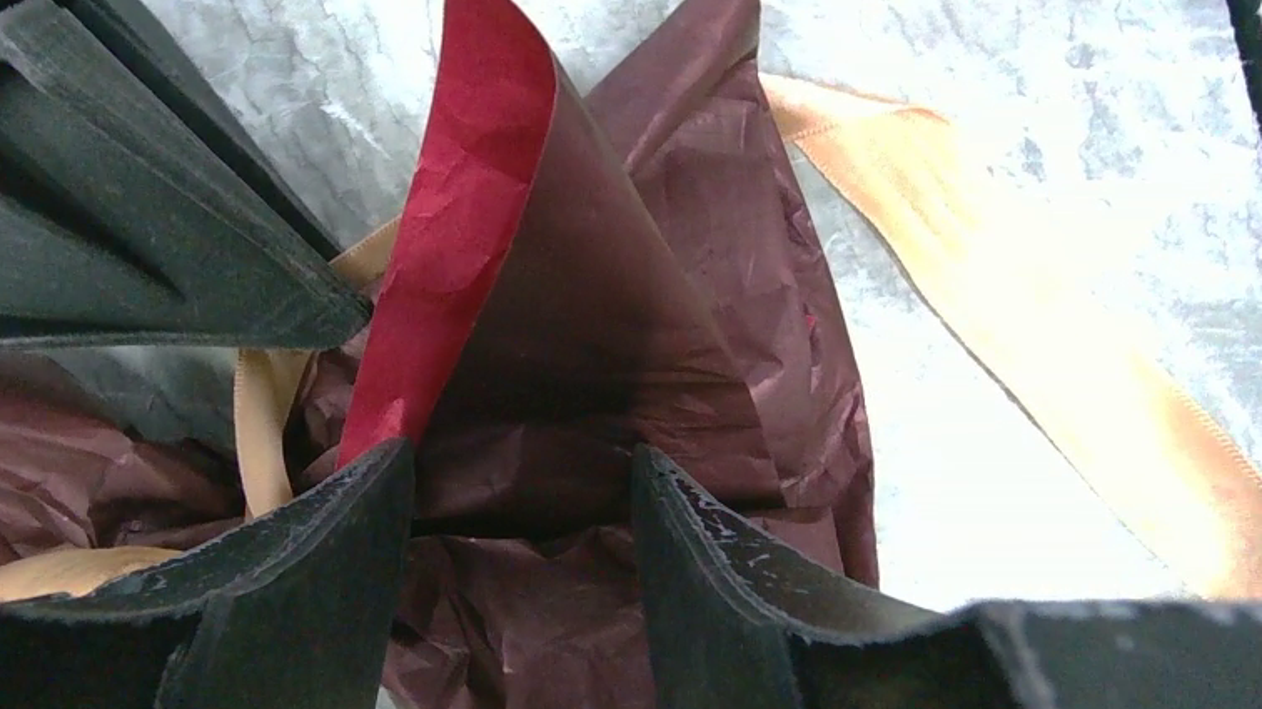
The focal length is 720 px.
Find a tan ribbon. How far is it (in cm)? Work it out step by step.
Position in the image: (1145, 446)
Edges: (982, 362), (1071, 284)
Apparent size = √((1071 − 982)² + (362 − 284)²) = 118 px
True size ≈ 2.5 cm
Depth = focal length × true size / apparent size = 720 × 2.5 / 118 = 15.3 cm
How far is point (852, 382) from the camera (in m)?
0.16
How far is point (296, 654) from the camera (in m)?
0.08
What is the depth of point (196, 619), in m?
0.06
